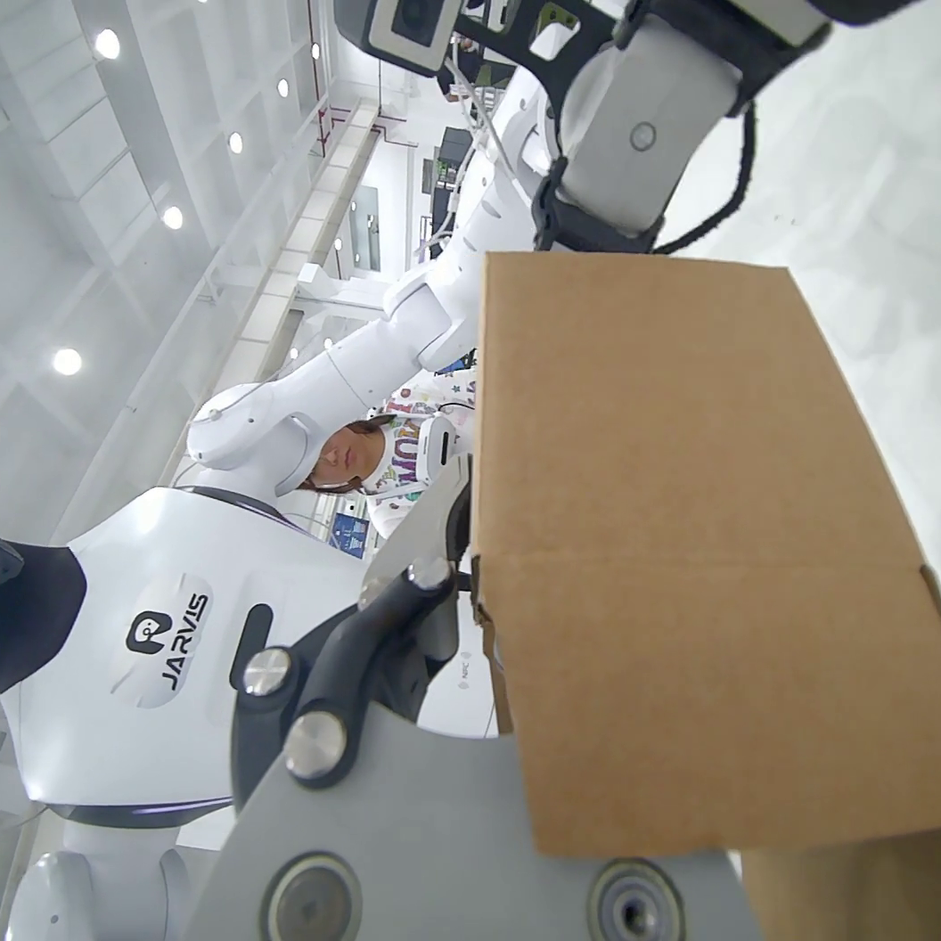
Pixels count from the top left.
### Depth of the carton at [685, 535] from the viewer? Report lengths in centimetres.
6.6 centimetres

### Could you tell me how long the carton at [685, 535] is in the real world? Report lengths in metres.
0.112 metres

